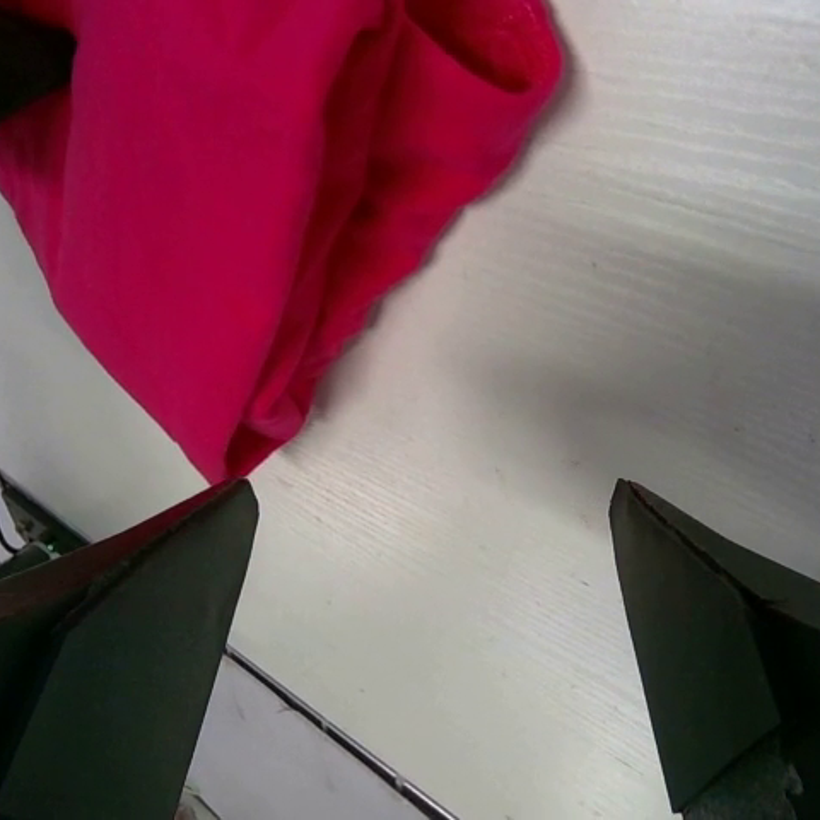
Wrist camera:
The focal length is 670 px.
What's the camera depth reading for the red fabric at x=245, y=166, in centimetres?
18.2 cm
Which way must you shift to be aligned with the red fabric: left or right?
Left
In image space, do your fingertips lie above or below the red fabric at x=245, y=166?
Below
